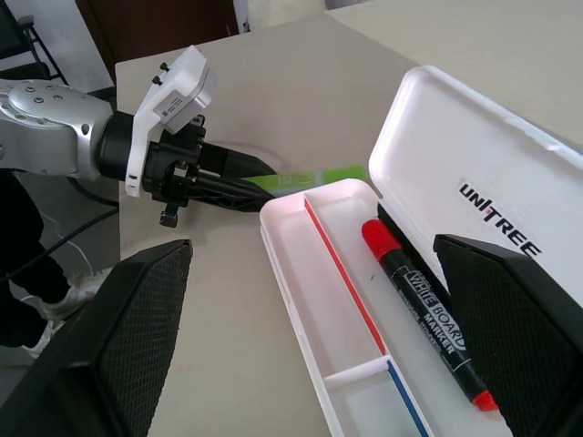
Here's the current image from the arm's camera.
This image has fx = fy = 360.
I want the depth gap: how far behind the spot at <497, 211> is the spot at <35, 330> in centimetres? about 68.5 centimetres
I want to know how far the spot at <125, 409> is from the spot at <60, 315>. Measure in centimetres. about 107.8 centimetres
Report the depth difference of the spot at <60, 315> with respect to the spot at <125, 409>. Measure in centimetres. about 88.5 centimetres
